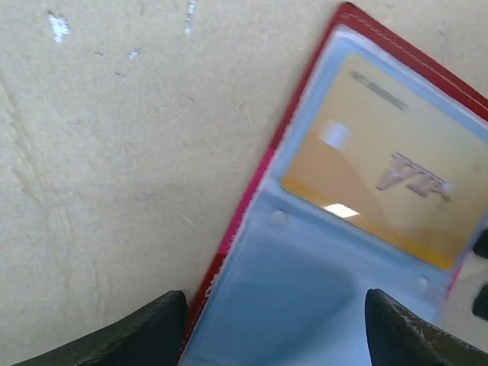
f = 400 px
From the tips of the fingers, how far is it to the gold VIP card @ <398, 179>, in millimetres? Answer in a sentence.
Right now, the gold VIP card @ <398, 179> is 67 millimetres from the gripper tips.
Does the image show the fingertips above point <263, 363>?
Yes.
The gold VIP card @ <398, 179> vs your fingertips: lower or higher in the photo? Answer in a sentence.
In the photo, the gold VIP card @ <398, 179> appears higher than the fingertips.
